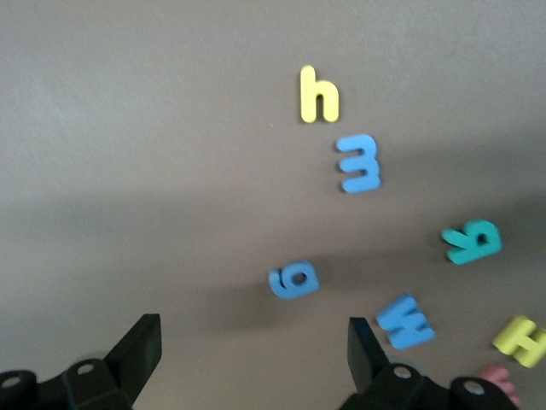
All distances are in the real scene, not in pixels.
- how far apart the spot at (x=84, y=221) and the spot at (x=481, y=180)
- 0.280m
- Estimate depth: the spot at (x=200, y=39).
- 0.209m
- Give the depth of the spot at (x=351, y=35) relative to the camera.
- 0.207m
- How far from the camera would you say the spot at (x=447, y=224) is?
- 0.234m
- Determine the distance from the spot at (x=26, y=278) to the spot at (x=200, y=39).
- 0.215m
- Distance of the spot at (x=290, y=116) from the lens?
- 0.219m
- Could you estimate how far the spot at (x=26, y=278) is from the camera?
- 0.245m
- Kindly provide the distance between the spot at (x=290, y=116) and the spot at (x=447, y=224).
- 0.134m
